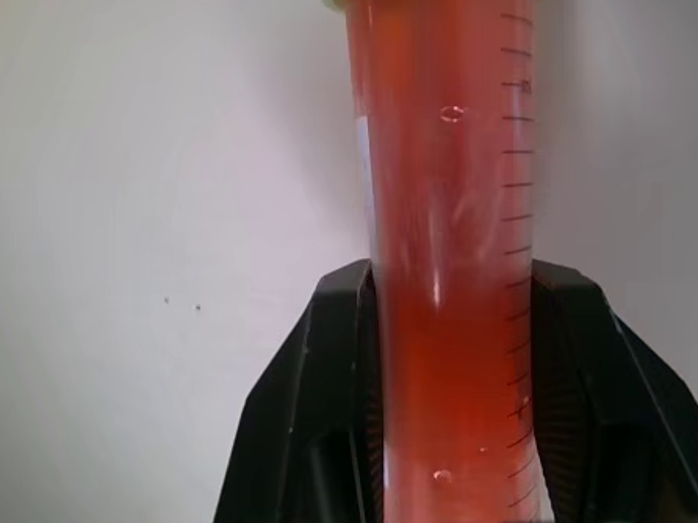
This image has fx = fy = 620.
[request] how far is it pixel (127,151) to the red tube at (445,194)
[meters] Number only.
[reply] 0.071
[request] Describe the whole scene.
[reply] A black gripper has its two jaws on either side of a red tube marked with short dark lines. Behind it is a plain, pale surface with a couple of small dark specks on the left.
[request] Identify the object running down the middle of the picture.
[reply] It is a red tube with dark measuring marks along its right side.
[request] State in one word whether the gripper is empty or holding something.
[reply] Holding
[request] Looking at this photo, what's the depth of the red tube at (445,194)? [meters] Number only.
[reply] 0.082
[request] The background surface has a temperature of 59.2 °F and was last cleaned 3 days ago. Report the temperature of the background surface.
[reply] The background surface has a temperature of 59.2 °F.
